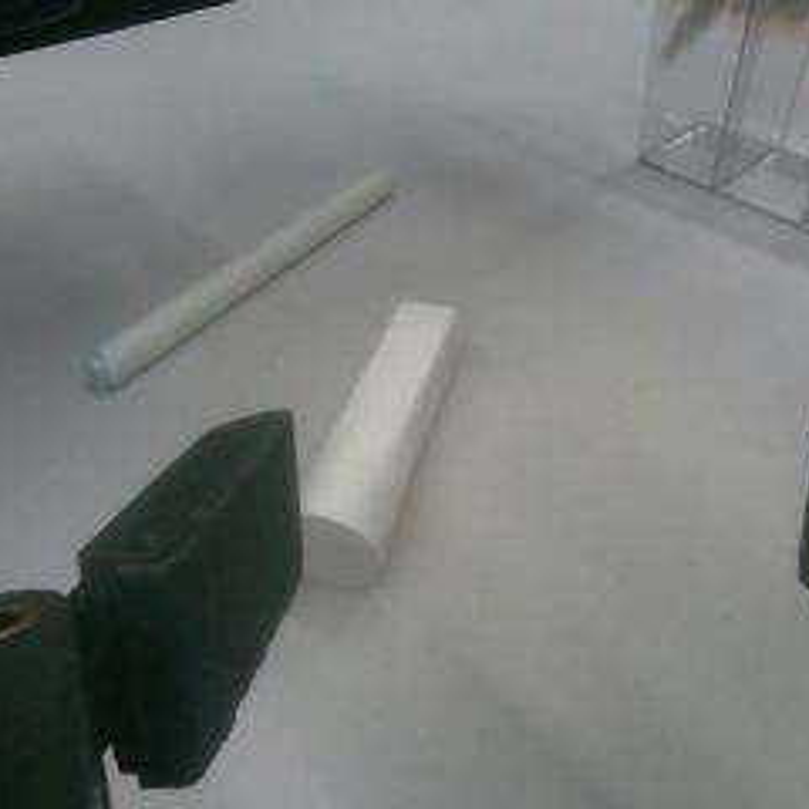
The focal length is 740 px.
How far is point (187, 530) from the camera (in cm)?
6.9
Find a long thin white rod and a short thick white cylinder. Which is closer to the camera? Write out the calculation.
Long thin white rod: pixel (241, 267), depth ≈ 25.6 cm
Short thick white cylinder: pixel (385, 433), depth ≈ 18.4 cm
Depths: 18.4 < 25.6
Closer: short thick white cylinder
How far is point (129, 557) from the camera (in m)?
0.064
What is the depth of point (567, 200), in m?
0.309
